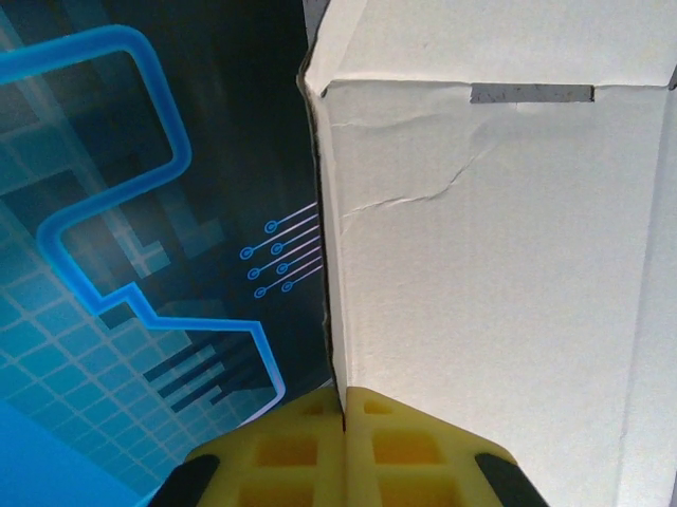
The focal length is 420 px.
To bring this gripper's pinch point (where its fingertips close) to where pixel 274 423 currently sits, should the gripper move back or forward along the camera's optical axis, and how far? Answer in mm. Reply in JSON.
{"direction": "back", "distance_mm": 19}

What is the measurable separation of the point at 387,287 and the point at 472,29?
77mm

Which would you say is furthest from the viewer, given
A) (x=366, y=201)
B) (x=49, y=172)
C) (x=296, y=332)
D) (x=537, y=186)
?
(x=296, y=332)

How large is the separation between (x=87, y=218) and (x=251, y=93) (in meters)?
0.186

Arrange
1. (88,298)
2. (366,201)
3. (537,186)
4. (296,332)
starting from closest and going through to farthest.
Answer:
(366,201) < (537,186) < (88,298) < (296,332)

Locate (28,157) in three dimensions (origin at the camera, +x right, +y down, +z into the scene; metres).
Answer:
(-0.235, -0.075, 0.308)

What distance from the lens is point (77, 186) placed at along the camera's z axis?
13.42 inches

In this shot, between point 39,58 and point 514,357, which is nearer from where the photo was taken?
point 514,357

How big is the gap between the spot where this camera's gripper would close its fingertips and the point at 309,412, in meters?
0.017

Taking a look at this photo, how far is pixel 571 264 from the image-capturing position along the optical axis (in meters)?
0.148

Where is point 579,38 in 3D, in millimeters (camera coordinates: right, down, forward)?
(76, -70, 130)

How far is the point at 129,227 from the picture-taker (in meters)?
0.388

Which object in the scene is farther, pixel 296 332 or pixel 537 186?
pixel 296 332

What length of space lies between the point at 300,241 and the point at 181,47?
270mm

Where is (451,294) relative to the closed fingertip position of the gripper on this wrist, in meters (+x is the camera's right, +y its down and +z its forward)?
(0.034, -0.023, 0.037)

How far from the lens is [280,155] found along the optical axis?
0.452 meters

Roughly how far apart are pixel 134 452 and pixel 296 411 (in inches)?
23.50

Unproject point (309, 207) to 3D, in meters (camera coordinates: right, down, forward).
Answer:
(-0.039, -0.063, 0.522)

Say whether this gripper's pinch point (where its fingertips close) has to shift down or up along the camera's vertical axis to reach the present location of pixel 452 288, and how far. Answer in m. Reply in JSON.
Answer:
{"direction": "up", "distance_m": 0.025}

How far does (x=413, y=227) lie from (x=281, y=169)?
0.364 meters

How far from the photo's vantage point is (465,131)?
0.398 feet

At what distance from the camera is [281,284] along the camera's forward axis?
1.856 feet

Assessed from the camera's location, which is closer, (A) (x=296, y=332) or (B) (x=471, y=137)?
(B) (x=471, y=137)

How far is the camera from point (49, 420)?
1.455 ft

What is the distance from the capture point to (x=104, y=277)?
1.306 feet

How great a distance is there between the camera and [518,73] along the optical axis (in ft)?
0.408
